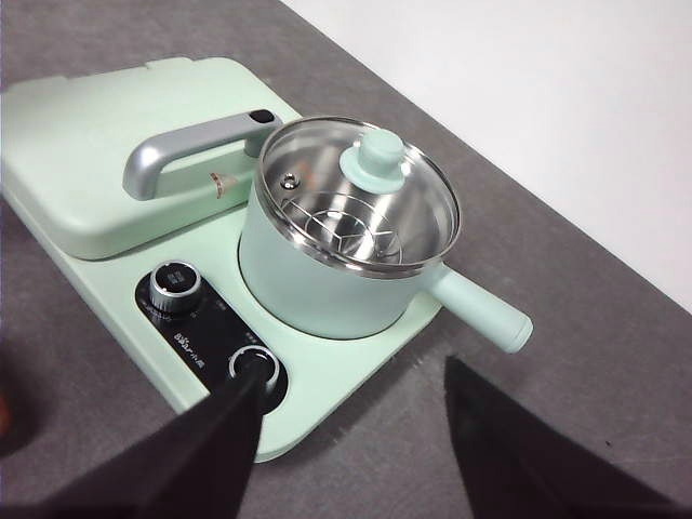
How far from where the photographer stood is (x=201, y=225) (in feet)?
1.30

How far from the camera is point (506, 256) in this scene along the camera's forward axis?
59.0 centimetres

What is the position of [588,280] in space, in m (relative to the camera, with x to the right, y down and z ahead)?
(0.292, 0.029, 0.611)

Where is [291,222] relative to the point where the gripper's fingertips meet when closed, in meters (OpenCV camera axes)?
(-0.041, -0.052, 0.185)

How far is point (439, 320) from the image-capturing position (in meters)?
0.49

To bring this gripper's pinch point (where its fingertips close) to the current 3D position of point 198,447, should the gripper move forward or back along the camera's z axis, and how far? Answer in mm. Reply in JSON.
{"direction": "back", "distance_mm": 42}

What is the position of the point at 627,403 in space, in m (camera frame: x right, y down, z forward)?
(0.278, 0.149, 0.498)

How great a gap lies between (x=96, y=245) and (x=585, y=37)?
0.58m

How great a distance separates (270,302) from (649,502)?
0.31m

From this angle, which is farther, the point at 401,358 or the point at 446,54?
the point at 446,54

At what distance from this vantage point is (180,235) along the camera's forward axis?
38.4cm

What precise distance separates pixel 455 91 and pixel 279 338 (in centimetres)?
52.4

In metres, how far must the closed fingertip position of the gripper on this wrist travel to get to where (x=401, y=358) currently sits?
0.33

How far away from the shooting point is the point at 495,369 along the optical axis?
473 millimetres

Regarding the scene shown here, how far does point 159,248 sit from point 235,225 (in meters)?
0.07

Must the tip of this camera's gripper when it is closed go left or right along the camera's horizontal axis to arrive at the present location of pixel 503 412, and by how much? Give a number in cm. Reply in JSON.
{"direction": "right", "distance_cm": 2.7}

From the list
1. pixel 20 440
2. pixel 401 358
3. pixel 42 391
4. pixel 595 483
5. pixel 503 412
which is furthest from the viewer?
pixel 401 358

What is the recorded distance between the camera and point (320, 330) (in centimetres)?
35.9

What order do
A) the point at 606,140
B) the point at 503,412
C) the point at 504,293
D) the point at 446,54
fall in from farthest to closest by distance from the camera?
the point at 446,54
the point at 606,140
the point at 504,293
the point at 503,412

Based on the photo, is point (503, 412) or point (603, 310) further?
point (603, 310)

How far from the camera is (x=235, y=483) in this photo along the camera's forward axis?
99 mm

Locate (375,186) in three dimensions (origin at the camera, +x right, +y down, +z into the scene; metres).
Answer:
(0.015, -0.049, 0.336)

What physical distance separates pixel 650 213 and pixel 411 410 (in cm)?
43.4

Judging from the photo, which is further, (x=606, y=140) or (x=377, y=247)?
(x=606, y=140)

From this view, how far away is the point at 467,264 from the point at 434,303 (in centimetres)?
14.7

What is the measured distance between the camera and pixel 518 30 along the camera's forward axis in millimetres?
639

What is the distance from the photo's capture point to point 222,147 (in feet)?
1.29
